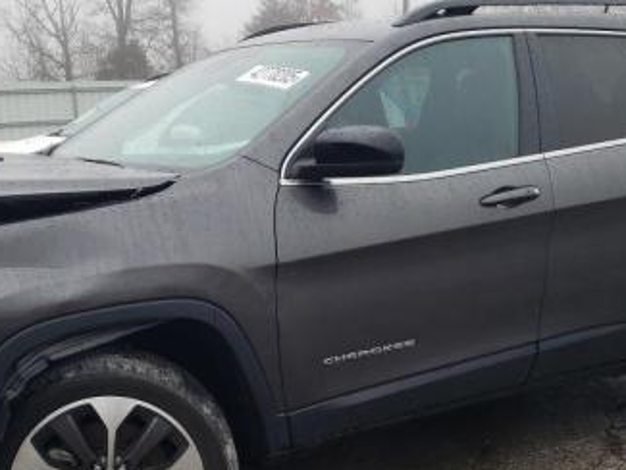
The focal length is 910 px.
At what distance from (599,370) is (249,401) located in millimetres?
1610

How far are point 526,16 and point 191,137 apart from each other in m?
1.39

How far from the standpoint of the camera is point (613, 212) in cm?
362

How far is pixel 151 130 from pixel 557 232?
158cm

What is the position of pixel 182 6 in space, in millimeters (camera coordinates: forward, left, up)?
(52829, 7478, 12868)

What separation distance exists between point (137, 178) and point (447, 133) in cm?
115

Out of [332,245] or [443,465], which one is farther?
[443,465]

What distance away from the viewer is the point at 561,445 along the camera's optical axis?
403cm

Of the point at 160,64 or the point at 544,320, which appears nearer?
the point at 544,320

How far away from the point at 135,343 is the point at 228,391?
1.15 feet

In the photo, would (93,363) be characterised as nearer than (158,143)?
Yes

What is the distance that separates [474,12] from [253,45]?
2.95ft

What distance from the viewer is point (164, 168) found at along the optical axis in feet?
9.95

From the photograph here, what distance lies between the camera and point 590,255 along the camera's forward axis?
11.7ft

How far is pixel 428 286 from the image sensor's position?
3.15m

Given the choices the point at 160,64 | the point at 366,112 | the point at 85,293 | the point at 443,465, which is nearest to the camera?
the point at 85,293

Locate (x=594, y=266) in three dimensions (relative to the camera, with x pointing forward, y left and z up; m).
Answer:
(3.58, -1.07, -0.13)

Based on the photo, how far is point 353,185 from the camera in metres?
3.01

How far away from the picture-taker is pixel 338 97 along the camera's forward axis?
10.2 ft

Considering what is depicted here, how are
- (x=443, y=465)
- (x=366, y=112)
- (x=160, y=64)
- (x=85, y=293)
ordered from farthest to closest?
(x=160, y=64)
(x=443, y=465)
(x=366, y=112)
(x=85, y=293)

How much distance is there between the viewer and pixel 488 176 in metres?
3.32

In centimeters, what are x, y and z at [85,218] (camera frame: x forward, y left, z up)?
(260, 65, 5)

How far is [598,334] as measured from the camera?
365cm
